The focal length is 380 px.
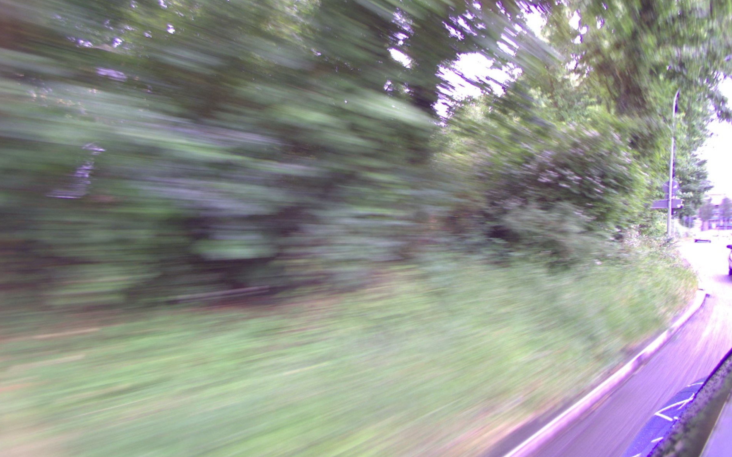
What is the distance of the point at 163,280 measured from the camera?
3.73m

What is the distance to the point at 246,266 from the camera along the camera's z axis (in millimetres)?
4726

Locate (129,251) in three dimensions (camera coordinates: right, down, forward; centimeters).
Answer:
(-217, 21, 349)

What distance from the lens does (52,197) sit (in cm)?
361

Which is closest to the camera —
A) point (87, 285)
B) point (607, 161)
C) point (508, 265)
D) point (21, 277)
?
point (87, 285)

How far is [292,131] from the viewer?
4.37 metres

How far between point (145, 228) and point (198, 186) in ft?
1.86

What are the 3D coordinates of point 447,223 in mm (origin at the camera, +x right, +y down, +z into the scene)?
(1767, -111, 8396)

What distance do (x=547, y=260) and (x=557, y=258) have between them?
4.09ft

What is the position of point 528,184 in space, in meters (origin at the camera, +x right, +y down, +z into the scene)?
(3.77, -0.99, 8.99)

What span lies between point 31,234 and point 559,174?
355 inches

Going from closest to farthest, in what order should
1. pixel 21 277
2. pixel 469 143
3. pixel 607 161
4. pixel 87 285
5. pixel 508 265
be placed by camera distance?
pixel 87 285, pixel 21 277, pixel 508 265, pixel 607 161, pixel 469 143

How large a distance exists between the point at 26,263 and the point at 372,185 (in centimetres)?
333

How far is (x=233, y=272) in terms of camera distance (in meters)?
4.56

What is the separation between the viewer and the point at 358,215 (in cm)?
411

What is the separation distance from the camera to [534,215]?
734 cm

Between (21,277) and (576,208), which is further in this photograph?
(576,208)

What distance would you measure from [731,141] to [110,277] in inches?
1097

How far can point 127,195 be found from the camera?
292cm

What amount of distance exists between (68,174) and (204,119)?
1.38m

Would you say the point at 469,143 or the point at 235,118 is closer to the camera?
the point at 235,118

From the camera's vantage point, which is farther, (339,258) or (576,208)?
(576,208)

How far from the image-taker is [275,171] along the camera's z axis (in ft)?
10.8
